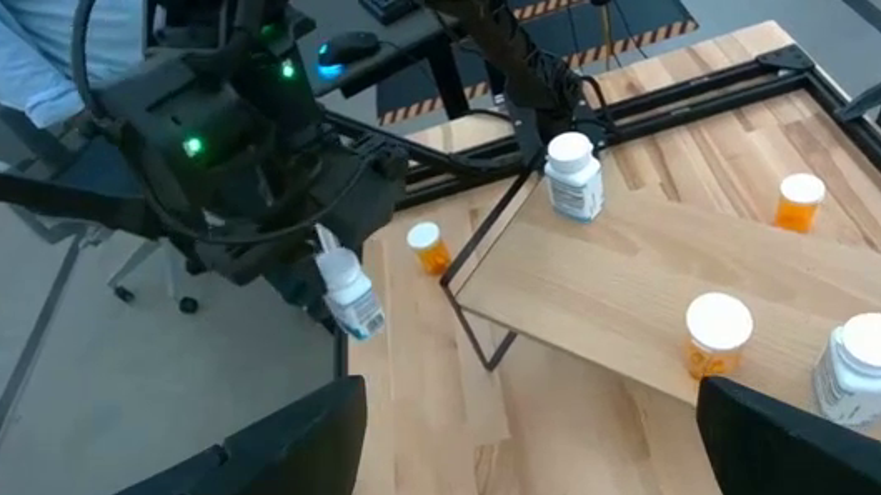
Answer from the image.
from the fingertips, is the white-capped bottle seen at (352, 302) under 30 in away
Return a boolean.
true

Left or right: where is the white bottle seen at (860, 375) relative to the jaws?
right

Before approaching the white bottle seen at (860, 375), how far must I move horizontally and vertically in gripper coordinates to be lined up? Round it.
right: 9 in / down: 4 in

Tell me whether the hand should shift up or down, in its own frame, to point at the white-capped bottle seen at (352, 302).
down

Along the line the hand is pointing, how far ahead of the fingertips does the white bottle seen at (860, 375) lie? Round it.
about 8 in

